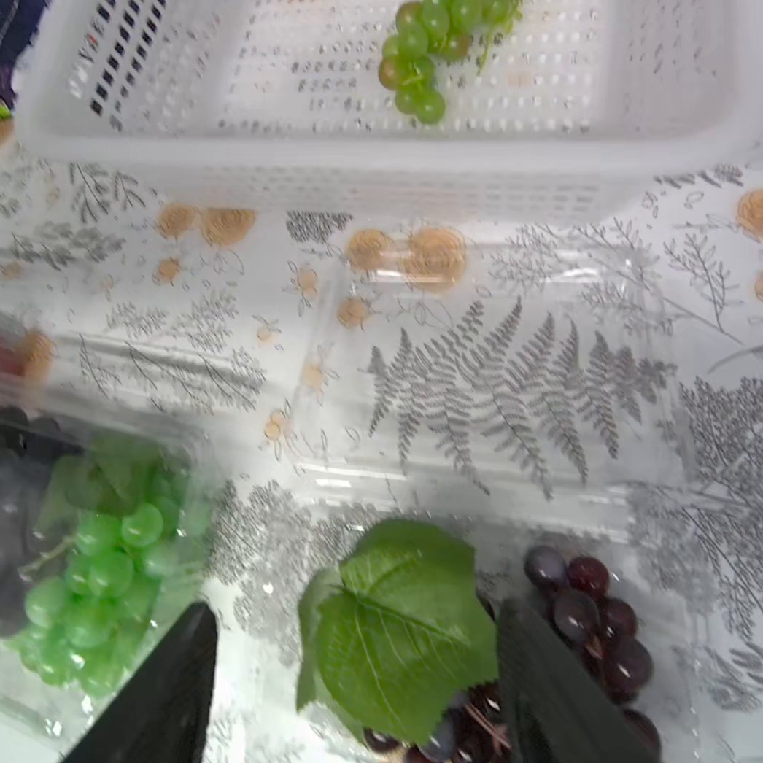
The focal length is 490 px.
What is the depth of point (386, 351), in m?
0.284
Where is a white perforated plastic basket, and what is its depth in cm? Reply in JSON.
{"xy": [219, 20], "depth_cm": 37.2}
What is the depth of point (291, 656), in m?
0.247
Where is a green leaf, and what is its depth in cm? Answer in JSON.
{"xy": [404, 631], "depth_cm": 18.6}
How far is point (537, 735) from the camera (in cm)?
6.3
